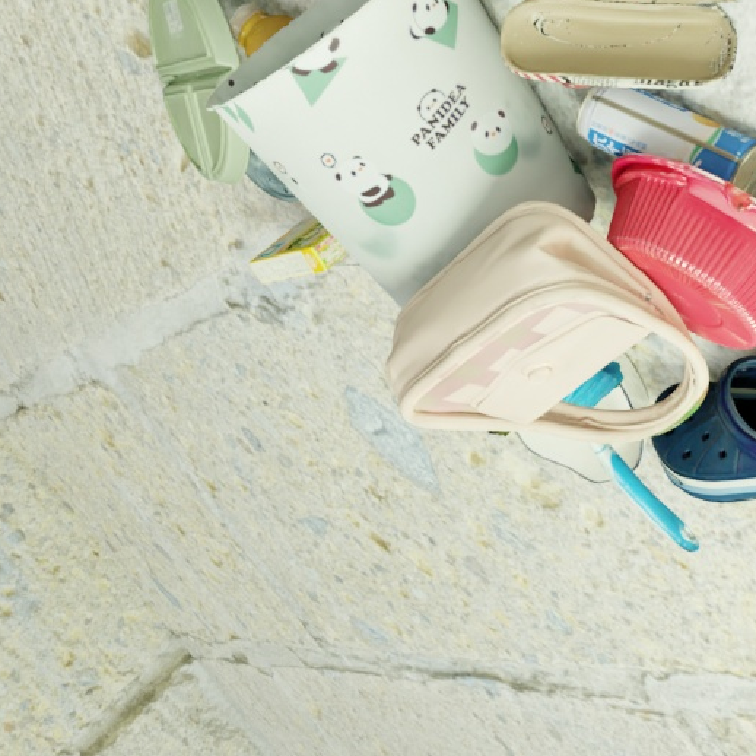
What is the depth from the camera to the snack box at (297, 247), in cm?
140.0
